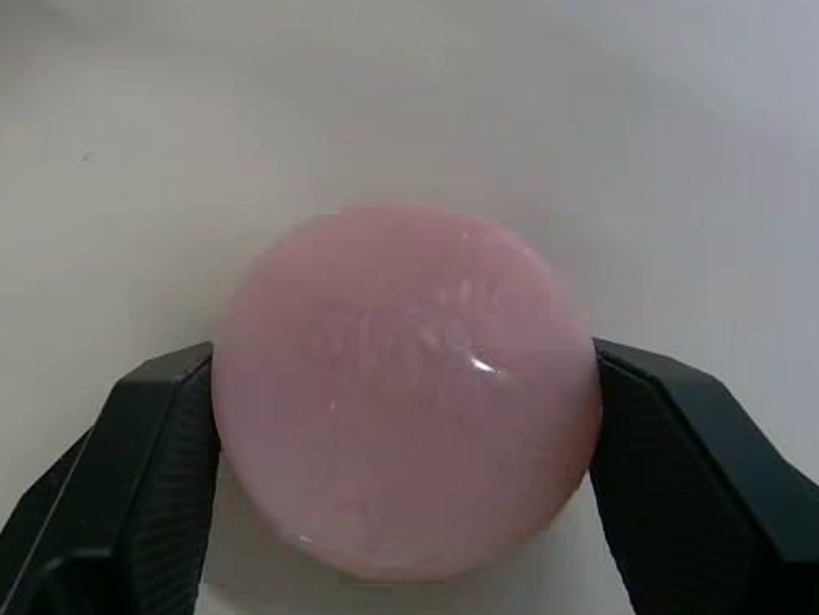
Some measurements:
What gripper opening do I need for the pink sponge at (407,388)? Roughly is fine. 0.05 m
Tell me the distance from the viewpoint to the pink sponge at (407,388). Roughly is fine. 0.09 m
